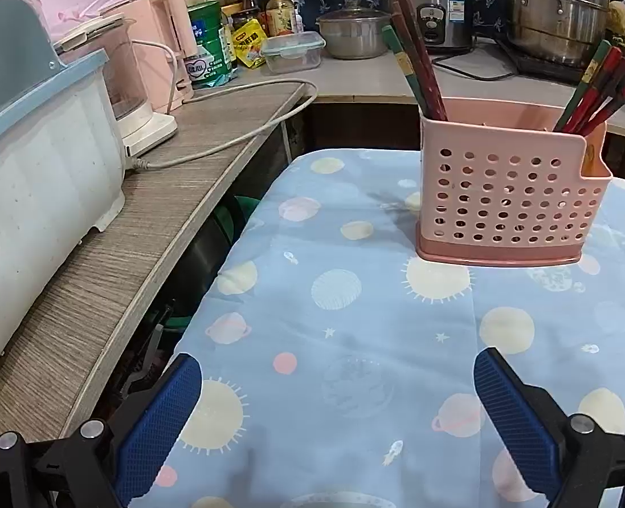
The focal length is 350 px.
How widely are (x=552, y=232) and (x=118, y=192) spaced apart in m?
0.454

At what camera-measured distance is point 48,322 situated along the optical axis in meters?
0.255

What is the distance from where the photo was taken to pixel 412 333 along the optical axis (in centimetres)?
27.5

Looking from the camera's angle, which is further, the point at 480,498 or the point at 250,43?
the point at 250,43

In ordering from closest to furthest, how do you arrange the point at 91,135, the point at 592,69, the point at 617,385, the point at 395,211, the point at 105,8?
the point at 592,69 → the point at 617,385 → the point at 91,135 → the point at 395,211 → the point at 105,8

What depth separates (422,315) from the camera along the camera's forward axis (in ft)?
0.936

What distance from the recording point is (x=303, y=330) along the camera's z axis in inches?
11.58

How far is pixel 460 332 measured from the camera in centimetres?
26.7

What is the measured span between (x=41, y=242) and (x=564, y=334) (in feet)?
1.517

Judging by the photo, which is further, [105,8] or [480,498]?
[105,8]

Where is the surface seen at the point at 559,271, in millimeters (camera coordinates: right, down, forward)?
(248, 18, 288)

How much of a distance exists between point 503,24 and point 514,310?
109.8 cm

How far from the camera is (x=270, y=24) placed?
84.8 centimetres

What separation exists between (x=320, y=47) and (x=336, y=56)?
8.6cm

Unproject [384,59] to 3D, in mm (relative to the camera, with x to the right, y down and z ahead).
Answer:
(167, -472, 741)

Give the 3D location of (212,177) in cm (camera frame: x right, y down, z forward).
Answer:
(-11.4, -8.7, 38.0)

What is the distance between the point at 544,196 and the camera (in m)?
0.248

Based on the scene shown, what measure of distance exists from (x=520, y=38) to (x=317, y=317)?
0.811m

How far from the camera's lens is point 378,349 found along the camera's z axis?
0.271m

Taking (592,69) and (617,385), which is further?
(617,385)

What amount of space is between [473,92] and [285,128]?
0.368 metres

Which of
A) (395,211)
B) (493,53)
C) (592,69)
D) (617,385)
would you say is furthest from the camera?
(493,53)

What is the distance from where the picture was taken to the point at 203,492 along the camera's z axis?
204mm
